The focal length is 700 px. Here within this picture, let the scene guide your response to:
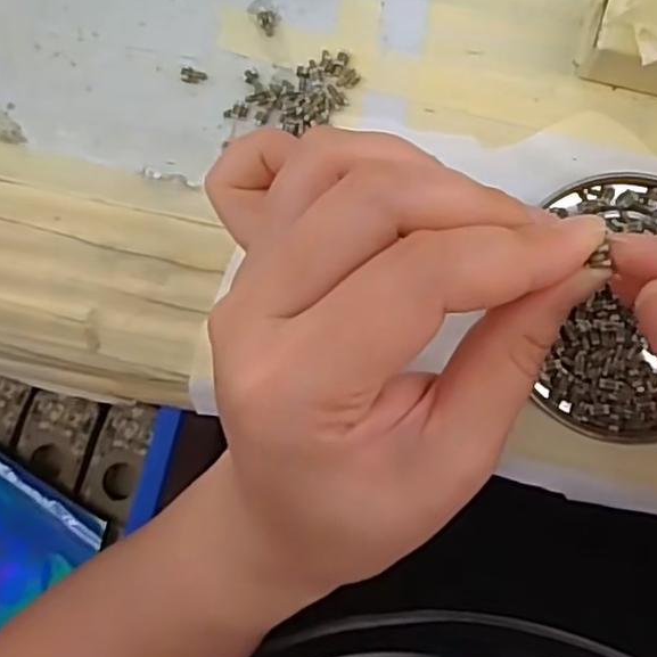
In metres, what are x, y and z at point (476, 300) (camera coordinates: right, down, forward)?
(0.031, -0.006, 0.143)

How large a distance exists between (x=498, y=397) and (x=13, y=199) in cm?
17.8

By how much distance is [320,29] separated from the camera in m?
0.227

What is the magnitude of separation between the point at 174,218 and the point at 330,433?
0.120m

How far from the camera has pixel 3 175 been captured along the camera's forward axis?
25.0cm

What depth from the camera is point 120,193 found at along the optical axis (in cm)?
24.5

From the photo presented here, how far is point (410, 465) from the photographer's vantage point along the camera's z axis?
166 mm

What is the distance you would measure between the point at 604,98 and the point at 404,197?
10.9 cm

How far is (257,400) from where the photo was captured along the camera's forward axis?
14.7 centimetres

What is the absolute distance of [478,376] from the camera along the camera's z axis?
0.530 feet

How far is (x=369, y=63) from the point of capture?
22.3 cm

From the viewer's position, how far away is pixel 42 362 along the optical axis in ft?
0.843

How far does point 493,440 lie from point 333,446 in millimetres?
40

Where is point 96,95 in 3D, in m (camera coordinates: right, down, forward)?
(-0.080, -0.083, 0.246)

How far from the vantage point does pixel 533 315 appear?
155 millimetres

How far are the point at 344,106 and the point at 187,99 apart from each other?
0.055 metres

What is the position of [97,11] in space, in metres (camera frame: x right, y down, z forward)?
(-0.081, -0.113, 0.242)
